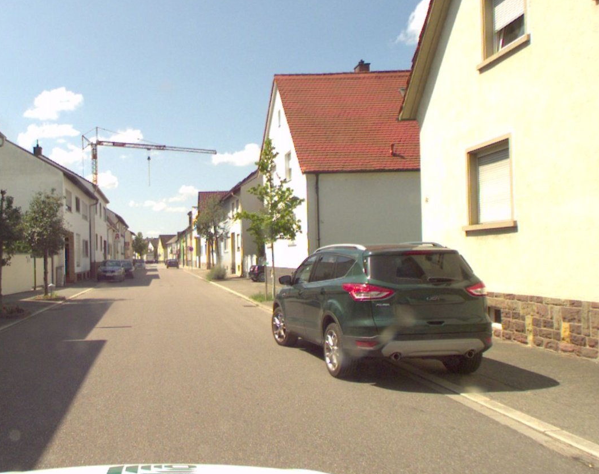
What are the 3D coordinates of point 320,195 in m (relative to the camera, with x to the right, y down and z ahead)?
(0.51, -1.59, 22.71)

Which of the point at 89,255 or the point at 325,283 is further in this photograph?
the point at 89,255

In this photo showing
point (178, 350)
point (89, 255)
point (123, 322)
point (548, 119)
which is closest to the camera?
point (178, 350)

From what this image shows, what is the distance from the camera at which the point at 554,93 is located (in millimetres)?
9339

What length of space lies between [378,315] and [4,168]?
29187mm

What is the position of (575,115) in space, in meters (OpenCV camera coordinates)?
(3.52, -1.62, 8.95)

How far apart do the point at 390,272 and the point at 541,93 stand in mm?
4315

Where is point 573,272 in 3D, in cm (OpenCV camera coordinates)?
(355, 51, 901)

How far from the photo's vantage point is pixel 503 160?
427 inches

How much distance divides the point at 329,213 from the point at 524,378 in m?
15.5

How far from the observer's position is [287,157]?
26105mm

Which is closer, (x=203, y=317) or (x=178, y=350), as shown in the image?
(x=178, y=350)

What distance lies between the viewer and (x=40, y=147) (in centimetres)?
4091

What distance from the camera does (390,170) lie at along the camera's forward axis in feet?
75.5

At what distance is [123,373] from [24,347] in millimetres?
3173

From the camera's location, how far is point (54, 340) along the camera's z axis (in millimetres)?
9819

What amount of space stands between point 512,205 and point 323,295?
4.07 meters

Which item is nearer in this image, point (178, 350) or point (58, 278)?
point (178, 350)

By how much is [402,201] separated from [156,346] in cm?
1581

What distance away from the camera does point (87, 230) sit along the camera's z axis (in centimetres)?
4001

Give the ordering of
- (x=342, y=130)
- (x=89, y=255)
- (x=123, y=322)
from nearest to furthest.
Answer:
(x=123, y=322), (x=342, y=130), (x=89, y=255)

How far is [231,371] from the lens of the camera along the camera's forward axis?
739 cm

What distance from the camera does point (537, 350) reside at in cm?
946
